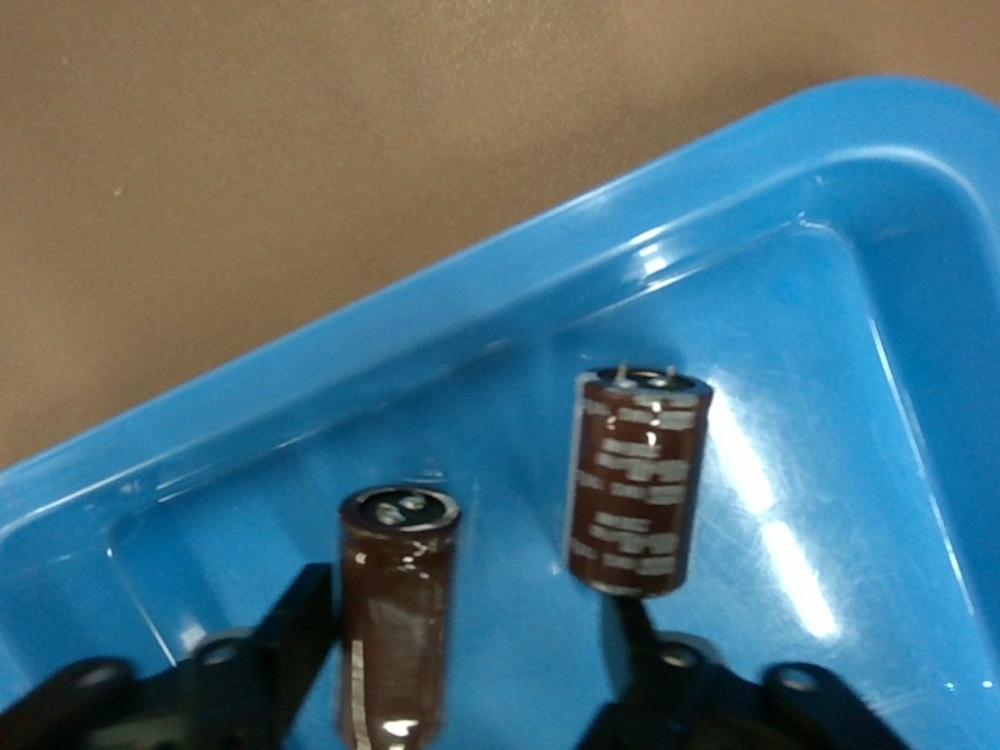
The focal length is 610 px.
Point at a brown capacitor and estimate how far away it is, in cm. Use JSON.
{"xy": [397, 603], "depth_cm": 13.2}
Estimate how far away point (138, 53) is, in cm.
14.5
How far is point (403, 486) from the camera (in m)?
0.153
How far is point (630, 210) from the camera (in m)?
0.110
